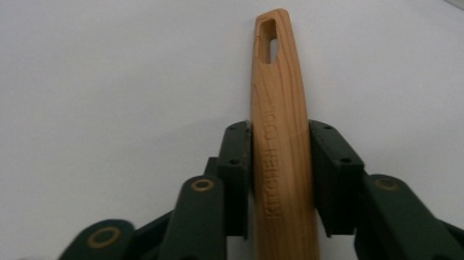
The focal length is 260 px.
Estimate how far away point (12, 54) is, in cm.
12.2
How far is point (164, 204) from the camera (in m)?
0.104
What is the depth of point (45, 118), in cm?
11.4
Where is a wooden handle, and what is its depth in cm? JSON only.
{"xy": [285, 219], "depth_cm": 8.0}
